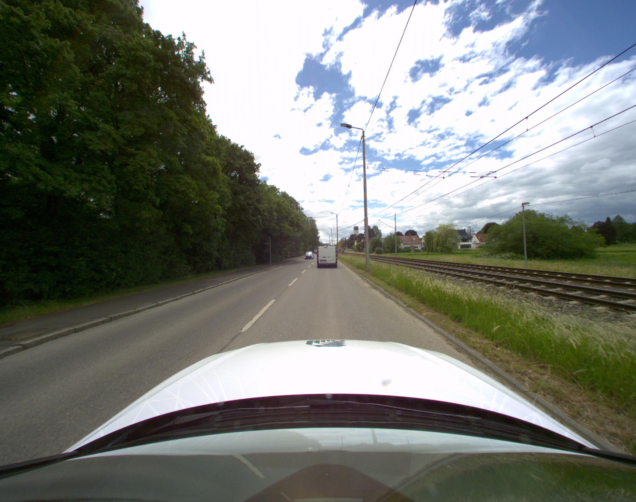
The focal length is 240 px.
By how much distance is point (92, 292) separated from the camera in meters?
10.2

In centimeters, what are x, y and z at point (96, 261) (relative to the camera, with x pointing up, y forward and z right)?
(-53, 1051, -997)

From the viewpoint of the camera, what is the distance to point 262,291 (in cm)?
948

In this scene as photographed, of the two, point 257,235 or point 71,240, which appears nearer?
point 71,240

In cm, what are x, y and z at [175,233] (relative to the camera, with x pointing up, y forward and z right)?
(108, 1592, -985)

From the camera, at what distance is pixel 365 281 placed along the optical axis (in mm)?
11947

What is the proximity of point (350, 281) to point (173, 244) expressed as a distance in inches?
437

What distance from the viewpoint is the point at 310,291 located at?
9.08 metres

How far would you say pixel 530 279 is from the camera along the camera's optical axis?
9830 millimetres

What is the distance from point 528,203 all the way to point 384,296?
61.5ft

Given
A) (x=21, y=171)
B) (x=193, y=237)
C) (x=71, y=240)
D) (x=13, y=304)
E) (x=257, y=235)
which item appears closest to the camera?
(x=21, y=171)

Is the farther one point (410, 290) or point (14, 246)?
point (14, 246)

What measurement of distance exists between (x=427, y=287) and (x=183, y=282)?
1217 centimetres

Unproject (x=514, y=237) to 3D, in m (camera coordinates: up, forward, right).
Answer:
(2.02, 39.43, 31.83)

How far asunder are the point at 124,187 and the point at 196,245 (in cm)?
848

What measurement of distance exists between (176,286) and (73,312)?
489 centimetres

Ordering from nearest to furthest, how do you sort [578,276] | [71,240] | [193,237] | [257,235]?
1. [71,240]
2. [578,276]
3. [193,237]
4. [257,235]

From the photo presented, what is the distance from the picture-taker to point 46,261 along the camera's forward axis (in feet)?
29.0

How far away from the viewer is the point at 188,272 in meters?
16.4

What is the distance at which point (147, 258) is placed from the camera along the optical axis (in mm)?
12483

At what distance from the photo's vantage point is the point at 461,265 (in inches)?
796

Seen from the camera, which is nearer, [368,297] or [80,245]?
[368,297]

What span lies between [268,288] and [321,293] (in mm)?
2673
